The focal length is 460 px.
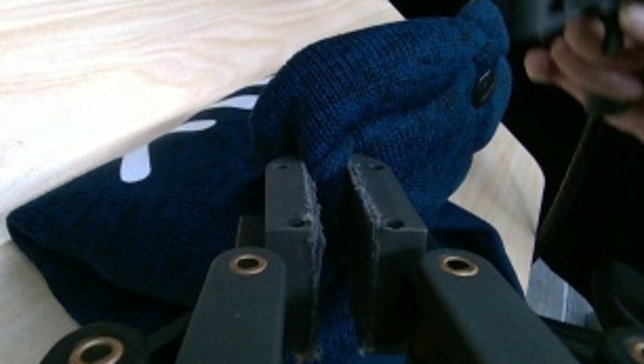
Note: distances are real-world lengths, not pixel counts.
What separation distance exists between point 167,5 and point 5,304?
18.2 centimetres

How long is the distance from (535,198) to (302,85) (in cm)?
38.5

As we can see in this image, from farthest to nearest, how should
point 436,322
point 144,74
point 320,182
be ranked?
point 144,74, point 320,182, point 436,322

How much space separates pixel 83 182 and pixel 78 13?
10.6 centimetres

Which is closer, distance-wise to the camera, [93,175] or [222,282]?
[222,282]

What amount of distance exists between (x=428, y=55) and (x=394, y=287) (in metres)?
0.066

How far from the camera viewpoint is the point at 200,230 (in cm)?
12.1

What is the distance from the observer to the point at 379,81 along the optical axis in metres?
0.106

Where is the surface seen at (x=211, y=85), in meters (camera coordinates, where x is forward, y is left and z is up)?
(0.238, 0.059, 0.052)

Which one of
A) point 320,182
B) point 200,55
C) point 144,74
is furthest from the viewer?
point 200,55

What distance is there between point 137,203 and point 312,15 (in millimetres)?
261

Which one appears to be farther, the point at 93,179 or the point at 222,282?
the point at 93,179

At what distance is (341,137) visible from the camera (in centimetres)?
10.1

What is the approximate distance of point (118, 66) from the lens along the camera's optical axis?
0.205 metres

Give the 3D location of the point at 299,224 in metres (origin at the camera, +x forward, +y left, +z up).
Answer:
(0.080, 0.004, -0.007)

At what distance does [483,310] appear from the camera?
0.206ft

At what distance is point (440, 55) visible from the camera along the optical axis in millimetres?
122

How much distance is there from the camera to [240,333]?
2.23 inches

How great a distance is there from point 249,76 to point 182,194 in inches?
5.62

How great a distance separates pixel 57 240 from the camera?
127 mm

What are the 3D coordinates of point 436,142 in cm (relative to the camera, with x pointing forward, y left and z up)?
(12.9, -3.1, 1.1)

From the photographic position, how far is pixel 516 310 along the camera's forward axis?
64 mm
